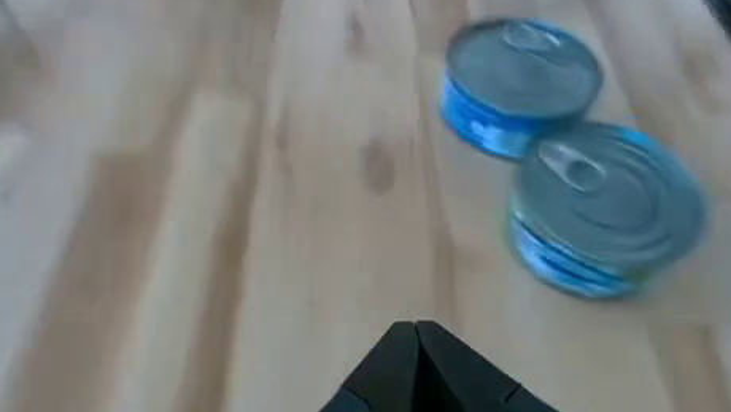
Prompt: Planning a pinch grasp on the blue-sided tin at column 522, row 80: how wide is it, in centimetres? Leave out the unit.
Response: 7.6

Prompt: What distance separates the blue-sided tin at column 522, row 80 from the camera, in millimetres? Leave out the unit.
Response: 275

